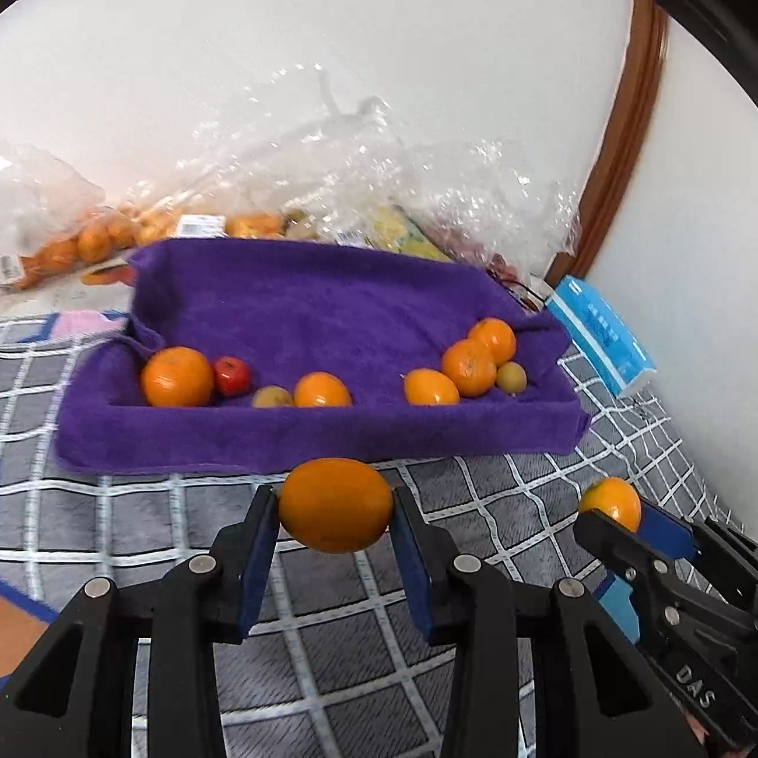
Q: Reading the photo left to right like a line of English text, do you come to the small red fruit near (230,372) after or before the photo's centre? Answer in JSON.
A: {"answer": "before"}
Q: Plotting raw top-origin pixel (x, y) centers on a standard y-up chart, which point sits nearer the chart's top, the orange near (334,504) or the small red fruit near (230,372)? Answer in JSON.
A: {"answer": "the orange"}
